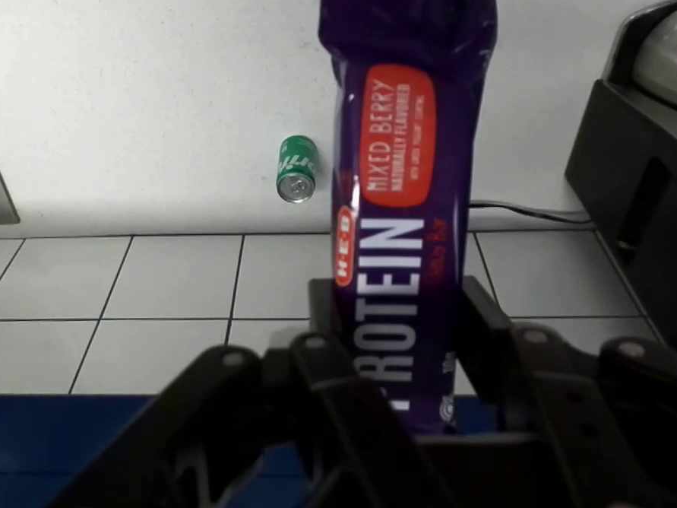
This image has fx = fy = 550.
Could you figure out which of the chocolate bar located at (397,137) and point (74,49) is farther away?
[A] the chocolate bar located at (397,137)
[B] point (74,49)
[B] point (74,49)
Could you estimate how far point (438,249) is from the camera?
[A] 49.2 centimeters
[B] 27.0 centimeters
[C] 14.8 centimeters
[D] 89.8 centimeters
[C] 14.8 centimeters
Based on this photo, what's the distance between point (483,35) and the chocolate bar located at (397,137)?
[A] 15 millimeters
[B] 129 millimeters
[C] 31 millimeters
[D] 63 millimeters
[C] 31 millimeters
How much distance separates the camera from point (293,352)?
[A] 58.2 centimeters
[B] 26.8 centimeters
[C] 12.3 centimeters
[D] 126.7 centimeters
[C] 12.3 centimeters
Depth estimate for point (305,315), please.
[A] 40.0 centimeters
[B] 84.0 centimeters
[B] 84.0 centimeters
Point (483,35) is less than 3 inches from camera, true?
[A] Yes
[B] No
[B] No
